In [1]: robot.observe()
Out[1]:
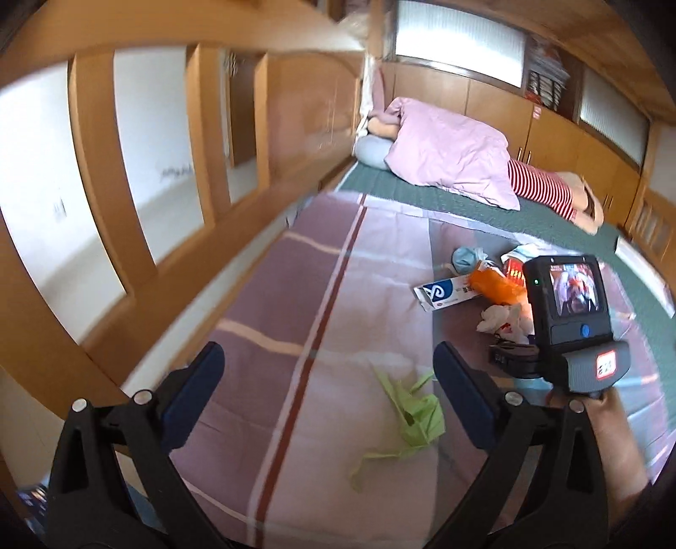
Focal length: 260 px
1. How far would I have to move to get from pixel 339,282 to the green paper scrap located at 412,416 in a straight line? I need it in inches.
8.7 inches.
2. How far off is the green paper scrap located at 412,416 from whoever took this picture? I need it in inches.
7.9 inches.
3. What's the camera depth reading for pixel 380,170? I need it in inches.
33.0 inches.
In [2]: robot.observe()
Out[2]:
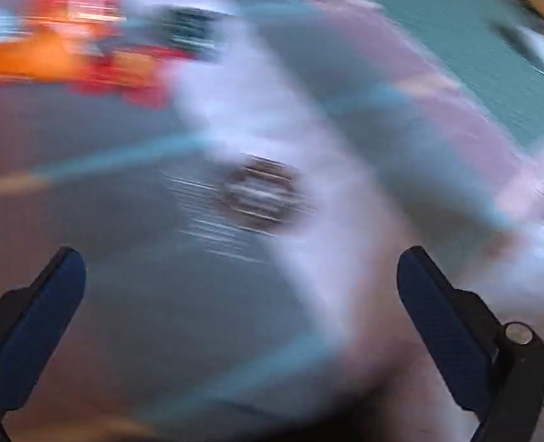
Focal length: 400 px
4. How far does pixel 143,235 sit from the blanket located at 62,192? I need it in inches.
3.0 inches.
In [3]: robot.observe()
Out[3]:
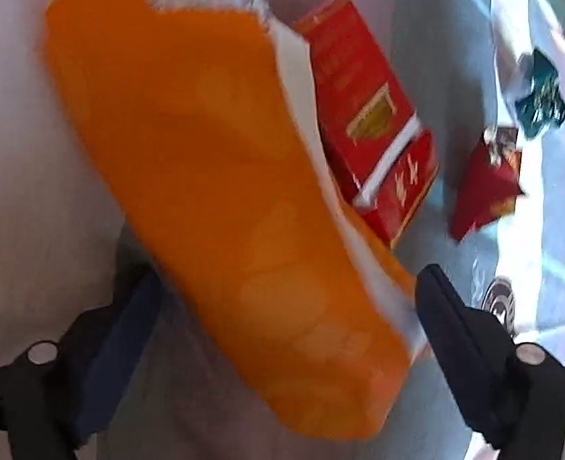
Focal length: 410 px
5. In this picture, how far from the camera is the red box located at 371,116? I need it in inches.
6.0 inches.
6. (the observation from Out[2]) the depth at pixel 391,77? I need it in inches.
19.5 inches.
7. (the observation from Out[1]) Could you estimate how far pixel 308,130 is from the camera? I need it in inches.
19.7 inches.
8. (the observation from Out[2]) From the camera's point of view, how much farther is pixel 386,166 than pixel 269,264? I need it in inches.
3.7 inches.
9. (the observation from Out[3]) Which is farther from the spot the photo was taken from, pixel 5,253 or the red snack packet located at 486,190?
The red snack packet located at 486,190.
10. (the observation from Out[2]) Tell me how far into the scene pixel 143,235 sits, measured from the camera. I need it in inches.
11.3 inches.
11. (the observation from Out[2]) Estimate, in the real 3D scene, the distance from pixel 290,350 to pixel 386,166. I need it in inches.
8.6 inches.
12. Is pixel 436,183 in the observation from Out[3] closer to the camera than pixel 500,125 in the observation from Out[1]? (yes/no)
Yes.
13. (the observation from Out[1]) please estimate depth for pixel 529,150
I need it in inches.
37.7 inches.
